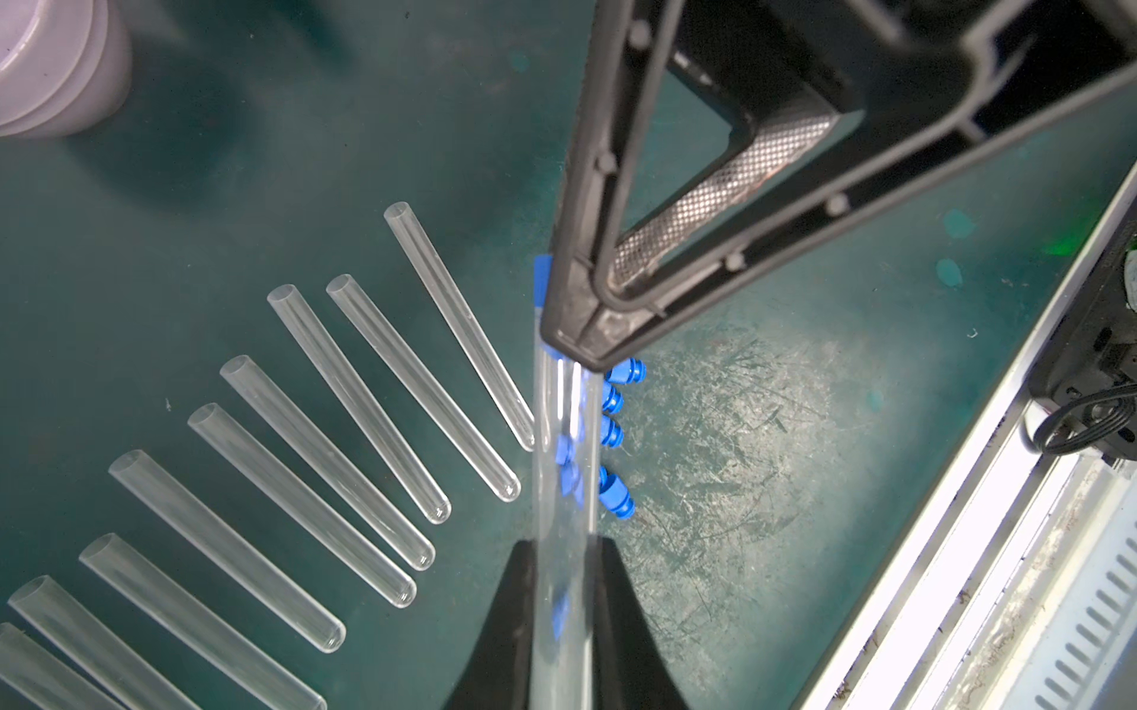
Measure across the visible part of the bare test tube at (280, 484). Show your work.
Physical span ≈ 15.4 cm
Endpoints: (197, 410), (411, 601)
Span in the image = √((411 − 197)² + (601 − 410)²) = 287 px
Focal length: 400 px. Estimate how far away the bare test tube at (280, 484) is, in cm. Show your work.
Distance = focal length × physical span ÷ span in the image = 400 × 15.4 ÷ 287 = 21.5 cm
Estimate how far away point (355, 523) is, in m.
0.217
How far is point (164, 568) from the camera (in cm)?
21.3
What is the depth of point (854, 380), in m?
0.233
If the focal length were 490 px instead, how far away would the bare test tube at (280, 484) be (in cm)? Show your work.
Distance = focal length × physical span ÷ span in the image = 490 × 15.4 ÷ 287 = 26.3 cm
